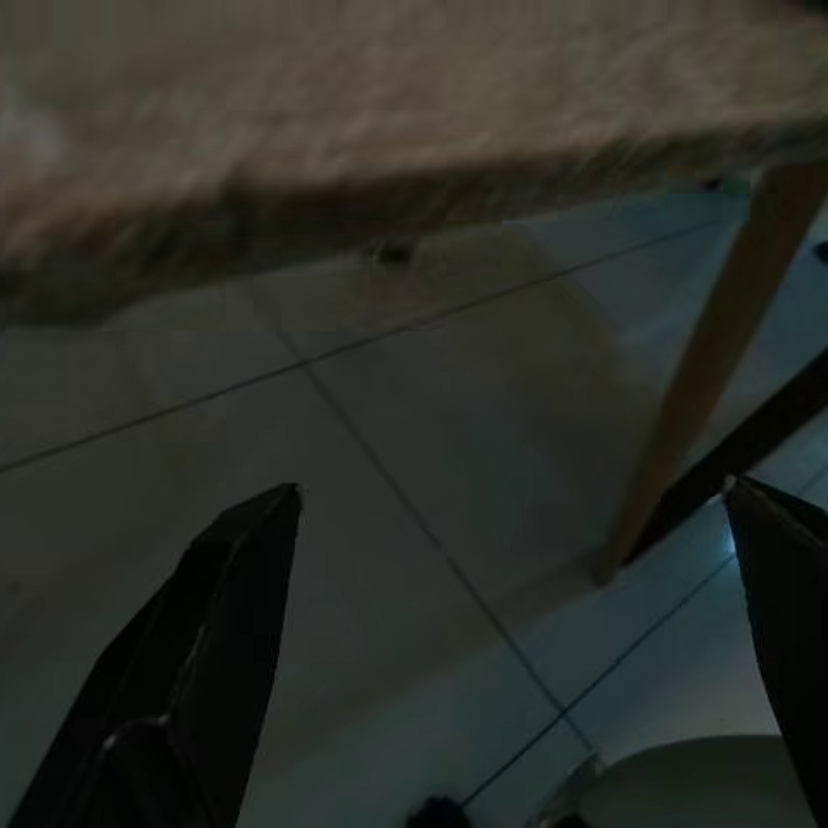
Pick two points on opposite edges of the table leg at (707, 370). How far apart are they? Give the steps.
True size ≈ 4.6 cm
Endpoints: (682, 357), (728, 381)
Size in the image = √((728 - 682)² + (381 - 357)²) = 52 px
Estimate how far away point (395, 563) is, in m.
0.879
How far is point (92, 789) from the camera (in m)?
0.063
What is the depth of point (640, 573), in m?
1.005
